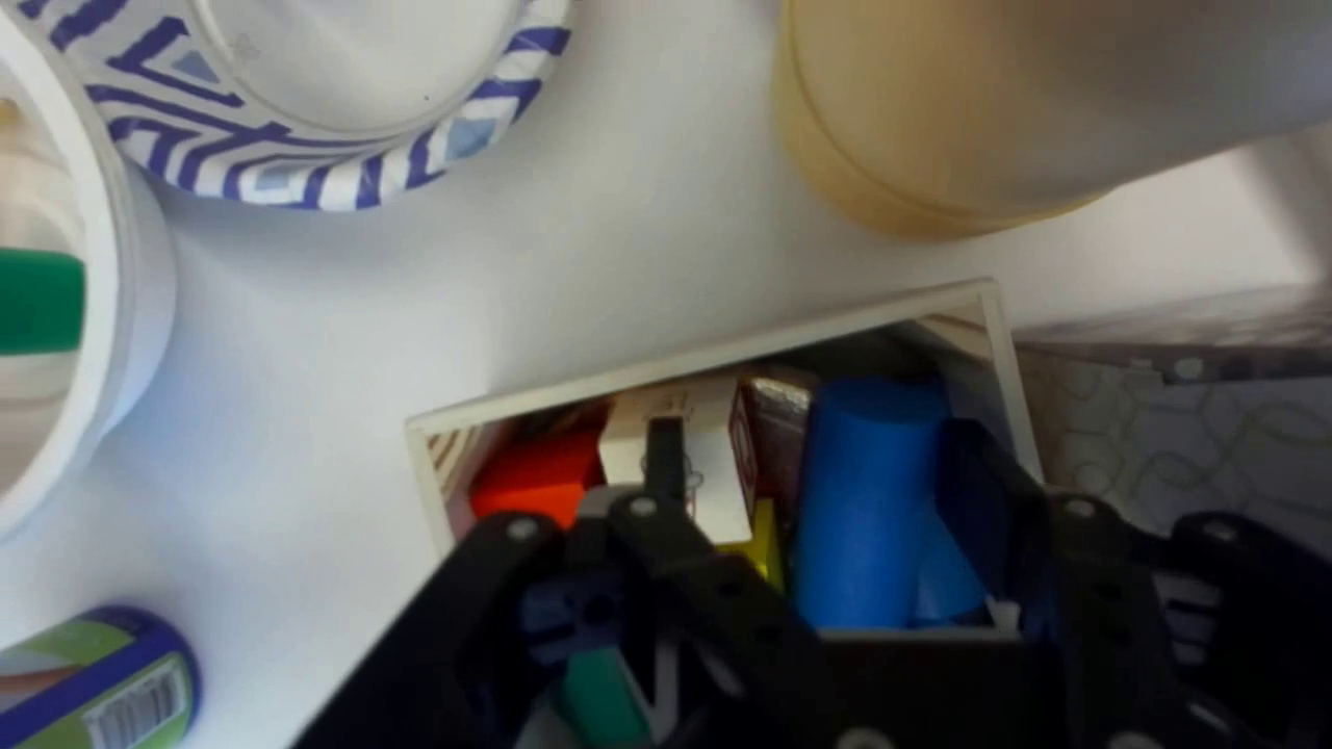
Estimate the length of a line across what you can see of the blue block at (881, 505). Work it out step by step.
Physical size ~ 3.0 cm
Endpoints: (800, 493), (933, 513)
Apparent size = sqrt((933 - 800)**2 + (513 - 493)**2) = 134 px
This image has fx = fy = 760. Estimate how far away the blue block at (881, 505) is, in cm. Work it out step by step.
Distance from the camera = focal length * physical size / apparent size = 760 * 3.0 / 134 = 17.0 cm
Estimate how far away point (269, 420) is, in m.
0.232
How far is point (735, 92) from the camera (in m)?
0.218
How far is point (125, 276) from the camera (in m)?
0.172
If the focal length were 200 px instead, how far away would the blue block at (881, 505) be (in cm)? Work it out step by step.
Distance from the camera = focal length * physical size / apparent size = 200 * 3.0 / 134 = 4.5 cm
